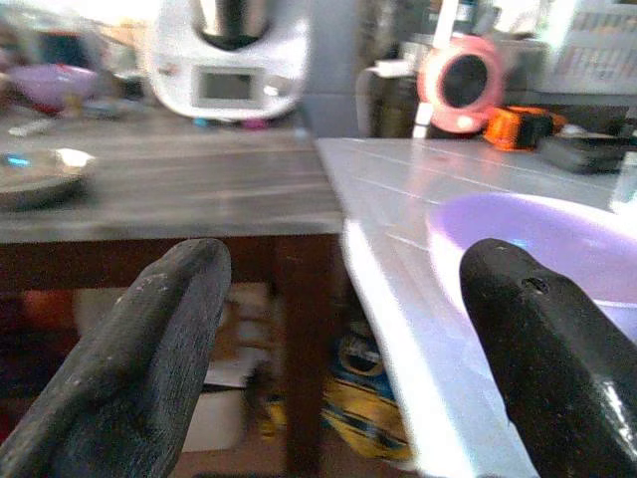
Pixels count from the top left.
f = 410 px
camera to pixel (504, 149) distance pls 689 millimeters
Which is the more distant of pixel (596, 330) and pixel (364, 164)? pixel (364, 164)
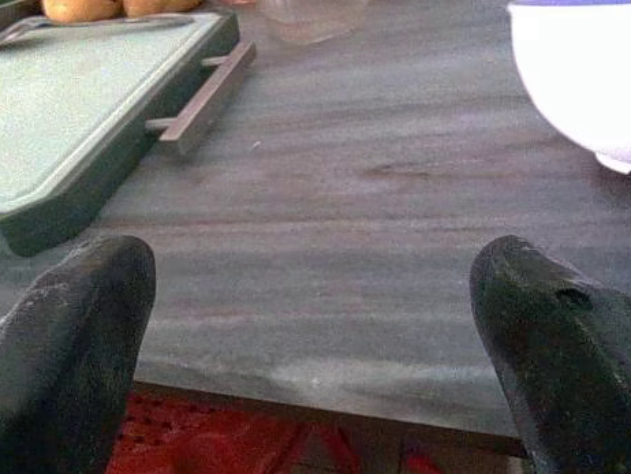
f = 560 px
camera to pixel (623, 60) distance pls 166 millimeters
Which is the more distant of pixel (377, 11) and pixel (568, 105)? pixel (377, 11)
